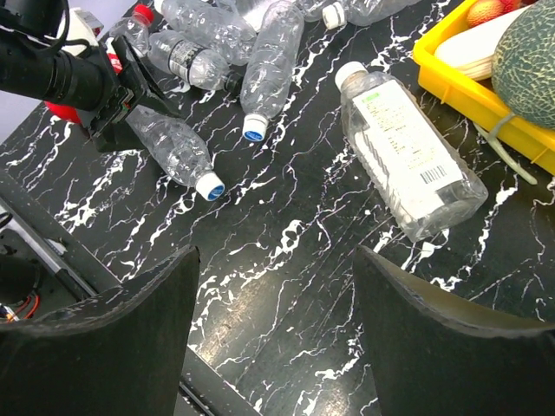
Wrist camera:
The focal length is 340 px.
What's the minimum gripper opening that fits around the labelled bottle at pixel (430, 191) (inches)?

3.4 in

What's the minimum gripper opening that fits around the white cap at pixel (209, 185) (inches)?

1.2 in

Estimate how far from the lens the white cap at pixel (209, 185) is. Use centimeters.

42.2 cm

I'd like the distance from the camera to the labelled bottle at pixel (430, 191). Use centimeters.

32.4 cm

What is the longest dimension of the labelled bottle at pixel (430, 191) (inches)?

9.2 in

